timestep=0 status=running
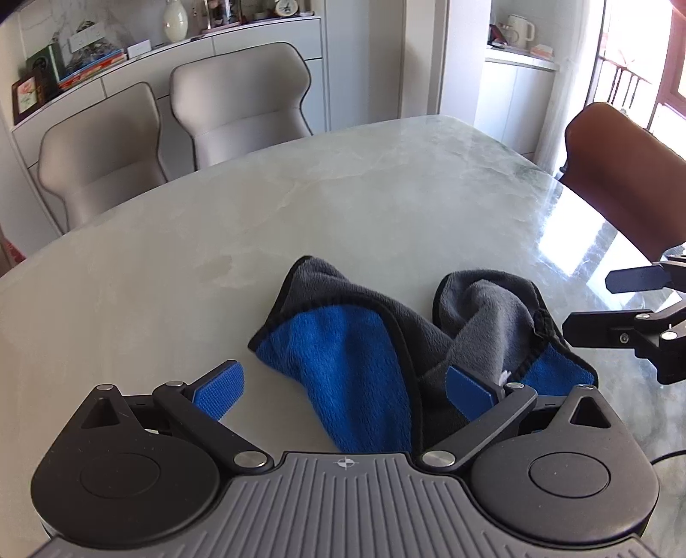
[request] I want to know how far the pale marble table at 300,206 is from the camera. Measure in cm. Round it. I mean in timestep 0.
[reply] 35 cm.
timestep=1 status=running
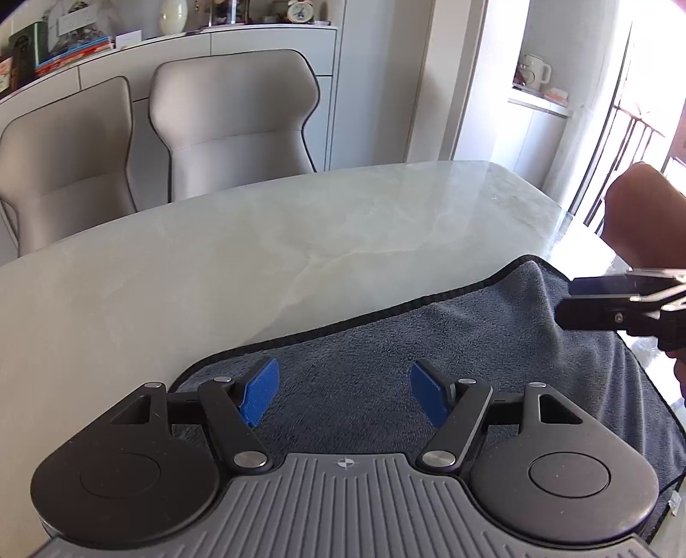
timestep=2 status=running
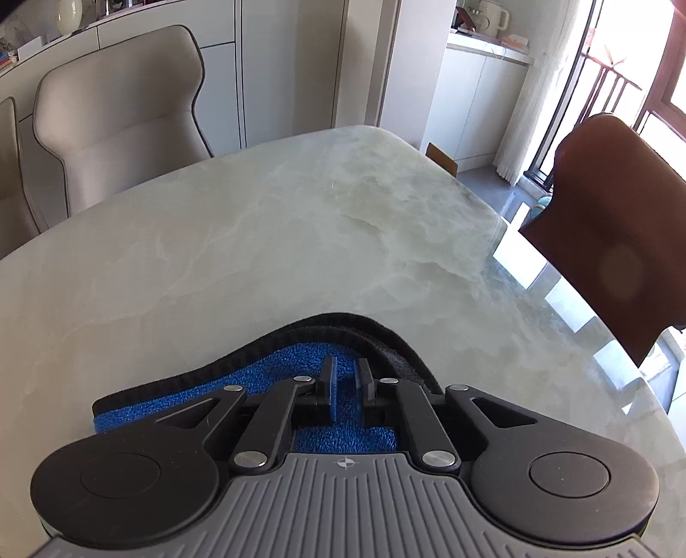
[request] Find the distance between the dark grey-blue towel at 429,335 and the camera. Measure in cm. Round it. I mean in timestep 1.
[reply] 20 cm.
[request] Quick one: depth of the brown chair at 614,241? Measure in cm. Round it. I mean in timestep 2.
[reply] 46 cm.
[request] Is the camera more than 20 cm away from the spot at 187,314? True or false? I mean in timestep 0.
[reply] True.
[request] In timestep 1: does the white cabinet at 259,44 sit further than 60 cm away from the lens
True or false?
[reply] True.
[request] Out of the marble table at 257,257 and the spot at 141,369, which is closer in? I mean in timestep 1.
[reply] The spot at 141,369.
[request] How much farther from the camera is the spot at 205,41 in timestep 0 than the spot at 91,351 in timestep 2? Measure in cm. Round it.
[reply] 58 cm.
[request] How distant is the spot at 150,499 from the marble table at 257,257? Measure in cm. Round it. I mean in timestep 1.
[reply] 21 cm.
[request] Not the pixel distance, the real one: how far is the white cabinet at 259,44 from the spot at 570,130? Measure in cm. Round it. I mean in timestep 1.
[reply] 197 cm.
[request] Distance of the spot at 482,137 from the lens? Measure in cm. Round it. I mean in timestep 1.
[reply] 111 cm.
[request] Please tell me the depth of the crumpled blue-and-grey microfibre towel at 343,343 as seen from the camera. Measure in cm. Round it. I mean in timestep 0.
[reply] 24 cm.
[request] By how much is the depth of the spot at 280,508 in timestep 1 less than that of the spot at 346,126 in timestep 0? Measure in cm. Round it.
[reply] 122 cm.
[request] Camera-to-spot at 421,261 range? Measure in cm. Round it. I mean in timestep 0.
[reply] 29 cm.
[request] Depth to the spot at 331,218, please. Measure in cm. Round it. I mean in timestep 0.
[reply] 33 cm.
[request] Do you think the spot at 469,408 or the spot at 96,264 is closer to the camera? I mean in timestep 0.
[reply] The spot at 469,408.
